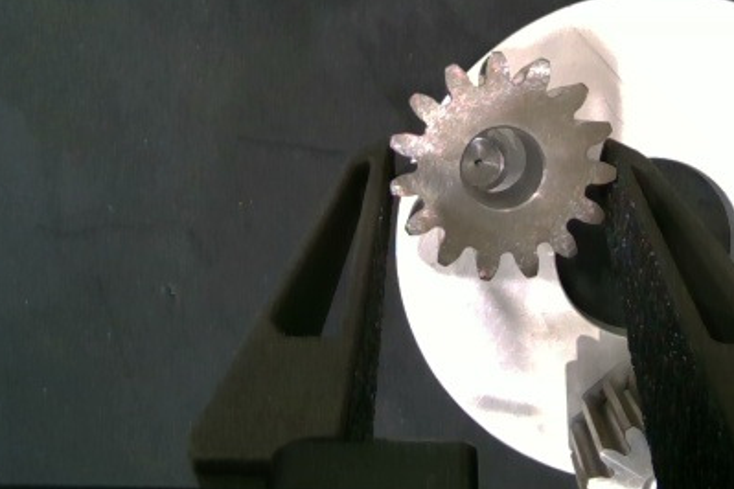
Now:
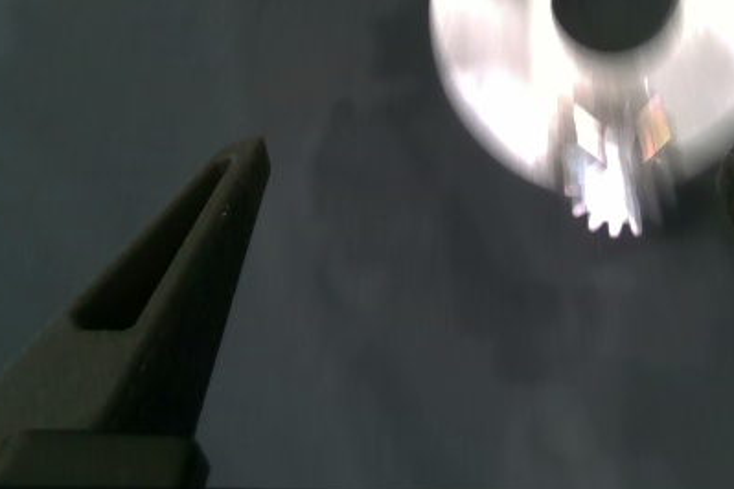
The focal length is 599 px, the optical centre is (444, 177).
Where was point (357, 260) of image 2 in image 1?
out of view
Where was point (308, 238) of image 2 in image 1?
out of view
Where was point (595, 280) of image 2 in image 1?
out of view
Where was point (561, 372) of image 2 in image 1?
out of view
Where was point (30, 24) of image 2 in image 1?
out of view
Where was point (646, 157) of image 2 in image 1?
hidden
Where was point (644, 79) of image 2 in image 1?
hidden
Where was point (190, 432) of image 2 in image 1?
on the gripper
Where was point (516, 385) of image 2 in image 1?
out of view
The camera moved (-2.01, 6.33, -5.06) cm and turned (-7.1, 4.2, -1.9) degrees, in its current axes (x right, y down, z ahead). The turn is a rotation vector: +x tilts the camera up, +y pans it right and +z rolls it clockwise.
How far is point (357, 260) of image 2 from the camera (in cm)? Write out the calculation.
Same point in image 1: out of view, so can't triangulate
Depth by eye ≈ 24.7 cm
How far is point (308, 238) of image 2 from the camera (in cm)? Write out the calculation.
Same point in image 1: out of view, so can't triangulate
Depth by eye ≈ 24.3 cm
